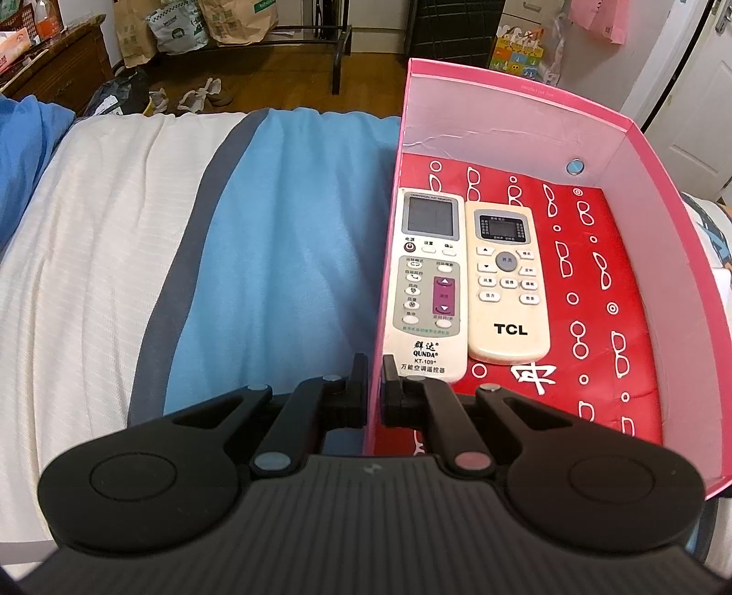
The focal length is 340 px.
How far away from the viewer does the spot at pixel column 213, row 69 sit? The depth is 109.6 centimetres.
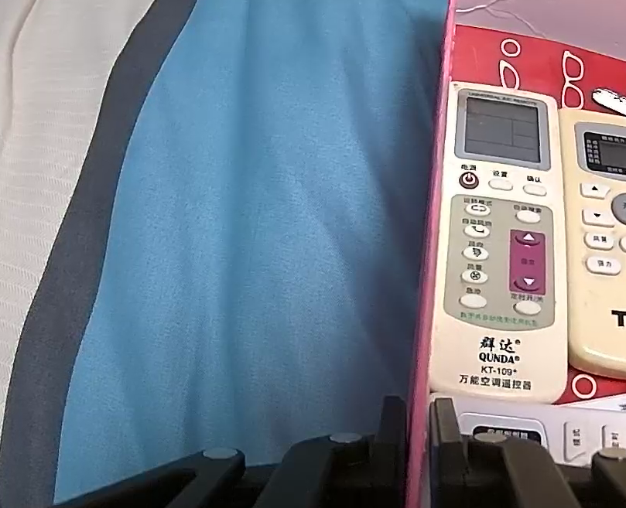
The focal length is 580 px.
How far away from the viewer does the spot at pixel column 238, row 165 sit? The depth is 25.9 centimetres.
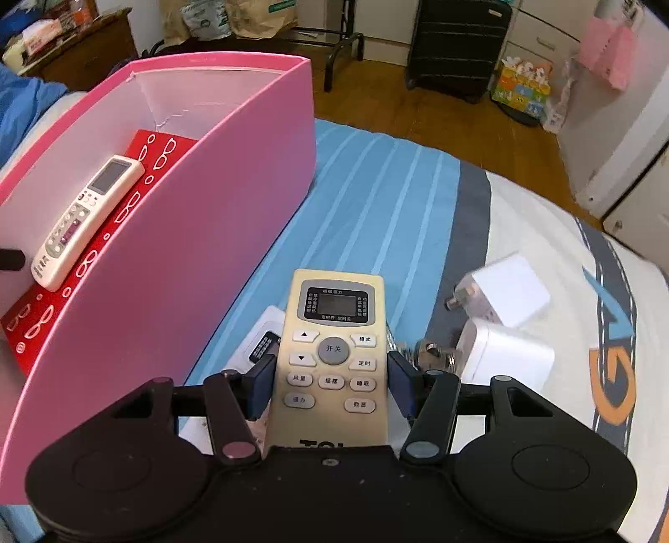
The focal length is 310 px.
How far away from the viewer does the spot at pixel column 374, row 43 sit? The depth is 109.8 centimetres.
